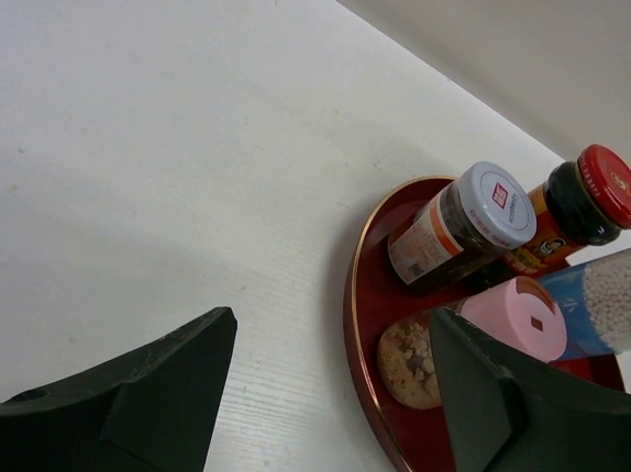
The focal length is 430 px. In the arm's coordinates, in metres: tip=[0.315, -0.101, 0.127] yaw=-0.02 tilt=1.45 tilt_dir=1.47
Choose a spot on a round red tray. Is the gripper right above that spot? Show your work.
Round red tray: pixel (413, 438)
Where the gripper would land: (222, 393)
Gap right in the picture ≈ 0.128 m
Gap up in the picture ≈ -0.012 m
Picture right, in the arm's axes = (cos(yaw), sin(yaw)) = (cos(-0.02), sin(-0.02)) = (1.000, -0.020)
Picture up, in the arm's axes = (-sin(yaw), cos(yaw)) = (0.020, 1.000)
Move = gap right * picture right + gap up * picture up = 0.128 * (1.000, -0.020) + (-0.012) * (0.020, 1.000) = (0.128, -0.015) m
New position = tip + move = (0.315, -0.101) + (0.128, -0.015) = (0.443, -0.116) m
Length of the move = sqrt(0.128^2 + (-0.015)^2) = 0.129 m
Lined up (within 0.02 m)? 0.129 >= 0.02, so no
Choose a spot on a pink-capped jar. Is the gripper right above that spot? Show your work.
Pink-capped jar: pixel (517, 312)
Where the gripper would land: (222, 393)
Gap right in the picture ≈ 0.108 m
Gap up in the picture ≈ 0.029 m
Picture right, in the arm's axes = (cos(yaw), sin(yaw)) = (cos(-0.02), sin(-0.02)) = (1.000, -0.020)
Picture up, in the arm's axes = (-sin(yaw), cos(yaw)) = (0.020, 1.000)
Move = gap right * picture right + gap up * picture up = 0.108 * (1.000, -0.020) + 0.029 * (0.020, 1.000) = (0.109, 0.027) m
New position = tip + move = (0.315, -0.101) + (0.109, 0.027) = (0.424, -0.074) m
Length of the move = sqrt(0.109^2 + 0.027^2) = 0.112 m
Lined up (within 0.02 m)? 0.112 >= 0.02, so no
